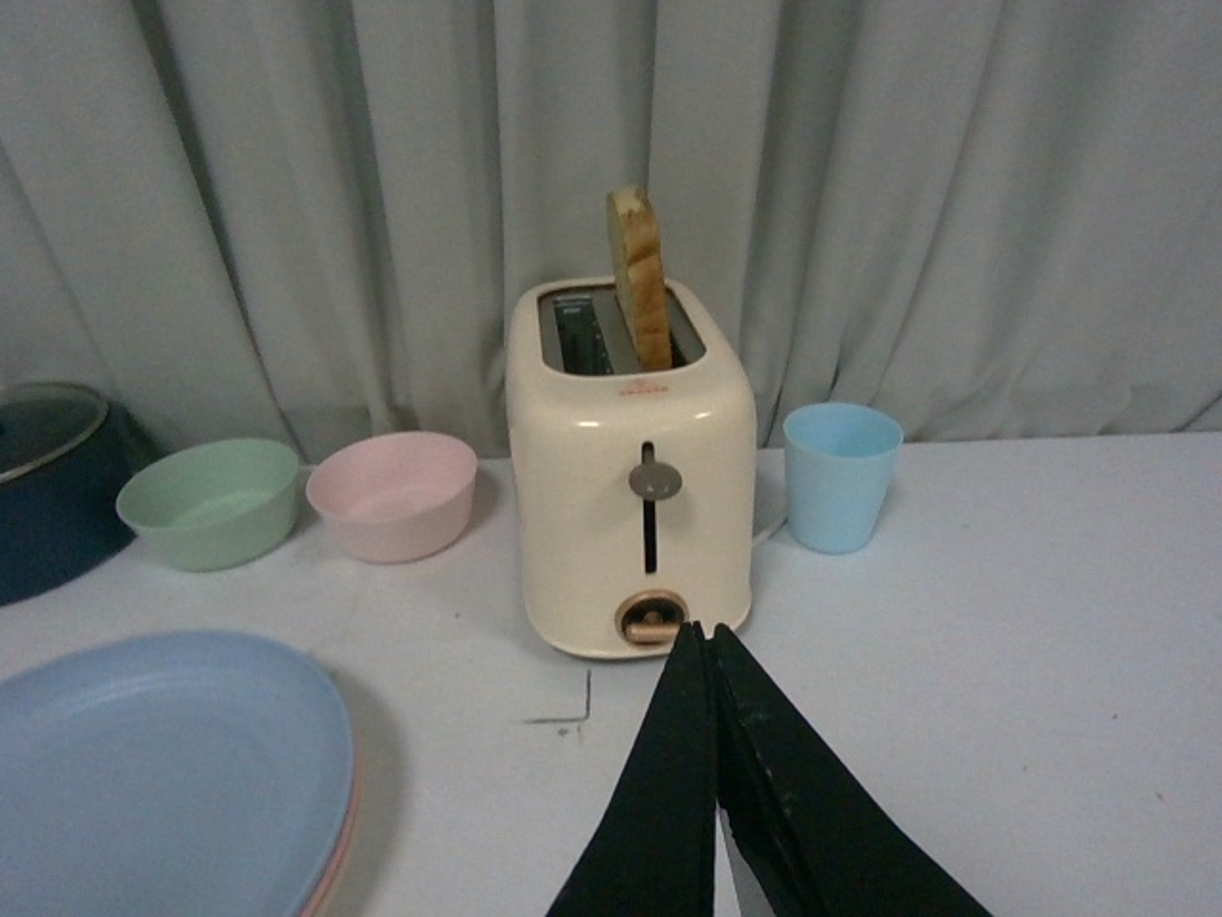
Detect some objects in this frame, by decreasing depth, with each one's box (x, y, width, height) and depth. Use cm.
green bowl: [116, 439, 186, 132]; 59.3 cm
pink bowl: [306, 432, 171, 132]; 58.8 cm
gray curtain: [0, 0, 1222, 460]; 50.8 cm
dark blue pot: [0, 384, 134, 222]; 49.8 cm
blue cup: [783, 403, 120, 151]; 49.1 cm
bread slice: [607, 185, 65, 186]; 39.7 cm
blue plate: [0, 632, 355, 285]; 37.9 cm
cream toaster: [506, 277, 250, 382]; 34.8 cm

